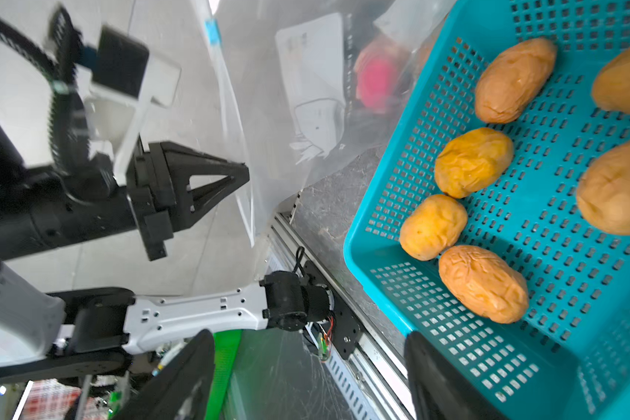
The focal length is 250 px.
In standard image coordinates, is the x value of the teal perforated basket near x=585, y=361 less than half the image width?
Answer:
no
Is the teal perforated basket near x=585, y=361 less or more of a hazard to an arm working on the right side of the view than to one on the left?
Answer:
more
Sorting detections by x ascending, would the potato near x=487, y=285 come before or after an object sitting exactly at the image centre?
Answer:
after
